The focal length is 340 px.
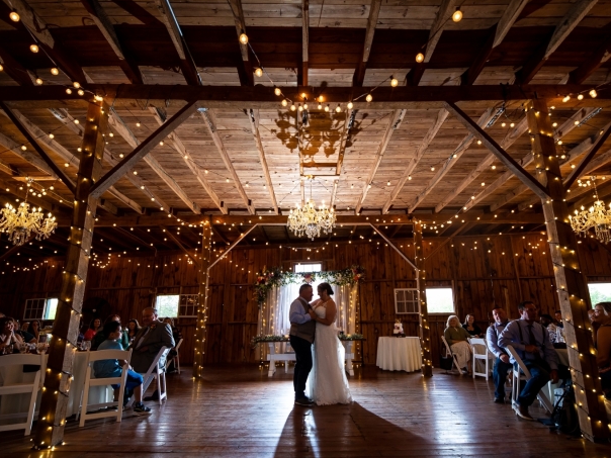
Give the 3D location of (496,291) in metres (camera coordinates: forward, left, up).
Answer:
(10.12, -5.84, -1.93)

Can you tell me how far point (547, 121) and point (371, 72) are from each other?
210 cm

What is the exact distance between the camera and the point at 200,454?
2.62 m

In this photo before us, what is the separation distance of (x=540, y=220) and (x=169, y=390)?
907 cm

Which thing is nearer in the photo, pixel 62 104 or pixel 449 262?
pixel 62 104

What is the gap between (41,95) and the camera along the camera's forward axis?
4.05 metres

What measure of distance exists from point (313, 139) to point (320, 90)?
1.27m

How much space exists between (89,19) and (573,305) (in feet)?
18.0

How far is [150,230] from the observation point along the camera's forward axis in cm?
1038

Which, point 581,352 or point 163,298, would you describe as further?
point 163,298

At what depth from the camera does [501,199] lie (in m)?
8.06

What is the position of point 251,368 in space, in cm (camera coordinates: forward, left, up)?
(922, 145, -380)

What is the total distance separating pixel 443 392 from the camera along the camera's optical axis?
5.02m

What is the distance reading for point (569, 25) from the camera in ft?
10.4

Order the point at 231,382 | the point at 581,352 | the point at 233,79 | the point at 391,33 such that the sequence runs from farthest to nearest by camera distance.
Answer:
1. the point at 231,382
2. the point at 233,79
3. the point at 391,33
4. the point at 581,352

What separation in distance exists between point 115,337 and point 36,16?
11.9 ft

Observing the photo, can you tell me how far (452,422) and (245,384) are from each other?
396 centimetres

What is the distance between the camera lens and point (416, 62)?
381cm

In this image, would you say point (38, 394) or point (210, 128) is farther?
point (210, 128)

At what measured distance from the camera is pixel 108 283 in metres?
12.3

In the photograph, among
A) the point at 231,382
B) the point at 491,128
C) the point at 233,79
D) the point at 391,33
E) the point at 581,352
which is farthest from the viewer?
the point at 231,382

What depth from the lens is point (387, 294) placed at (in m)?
10.5

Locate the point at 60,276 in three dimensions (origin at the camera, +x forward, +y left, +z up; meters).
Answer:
(12.53, 8.65, -1.71)
